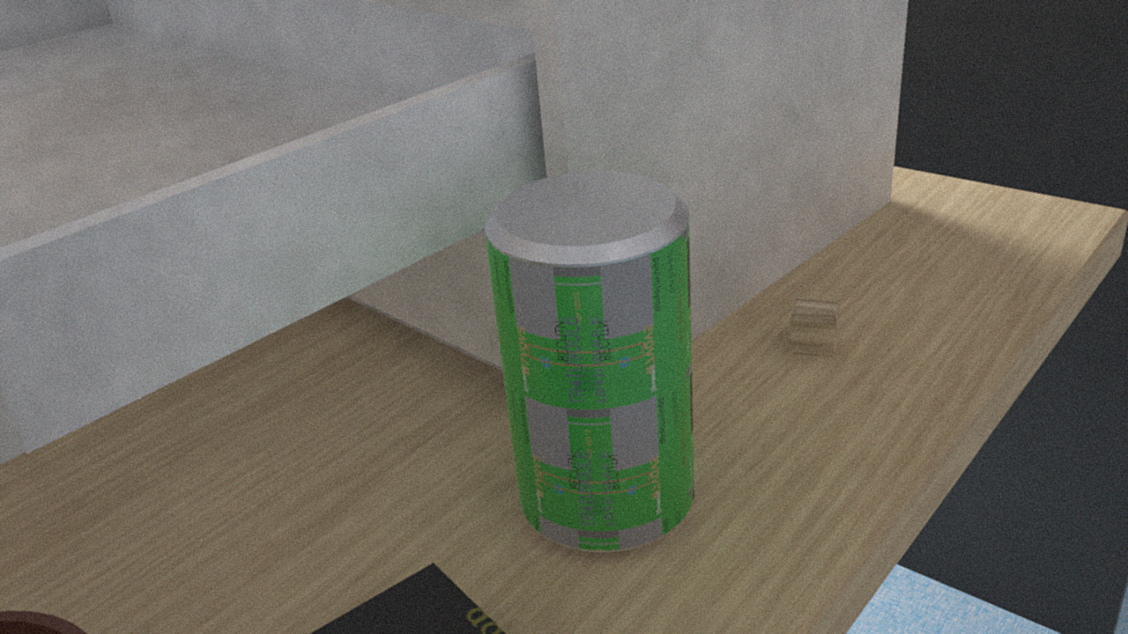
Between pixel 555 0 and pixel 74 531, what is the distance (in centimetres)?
27.3

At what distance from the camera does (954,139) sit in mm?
958

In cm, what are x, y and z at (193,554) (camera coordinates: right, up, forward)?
(-13.8, -8.8, 38.3)

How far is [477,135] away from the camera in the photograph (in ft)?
1.22

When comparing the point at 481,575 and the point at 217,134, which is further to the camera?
the point at 217,134

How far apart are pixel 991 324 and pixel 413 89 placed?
303mm

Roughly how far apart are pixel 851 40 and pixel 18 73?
495mm

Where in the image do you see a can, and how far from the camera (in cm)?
(597,356), 31.9 cm

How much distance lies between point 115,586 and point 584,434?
0.599ft

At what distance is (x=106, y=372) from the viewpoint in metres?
0.29

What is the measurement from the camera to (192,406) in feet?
1.54

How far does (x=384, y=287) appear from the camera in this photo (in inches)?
19.42

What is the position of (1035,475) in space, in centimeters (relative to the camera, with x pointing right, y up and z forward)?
(48.7, -16.4, 105.9)

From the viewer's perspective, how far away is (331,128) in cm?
33.5

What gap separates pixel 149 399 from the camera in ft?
1.57

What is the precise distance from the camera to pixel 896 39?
0.55 meters

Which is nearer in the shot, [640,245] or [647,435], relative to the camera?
[640,245]

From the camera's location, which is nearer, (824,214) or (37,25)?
(824,214)
